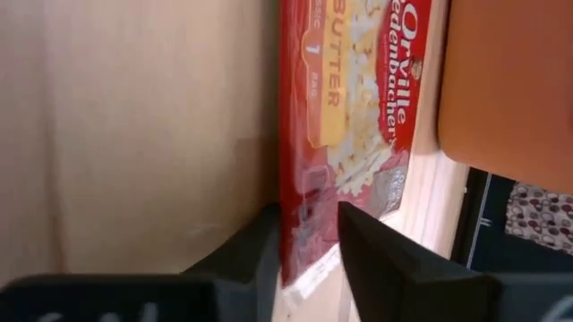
From this vantage point, how far off is pixel (124,137)?

It's 6.5 cm away.

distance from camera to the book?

This image doesn't seem to have a book in it.

Tell me which of pixel (234,99) and pixel (364,168) sits nearer to the lens.

Pixel (234,99) is nearer.

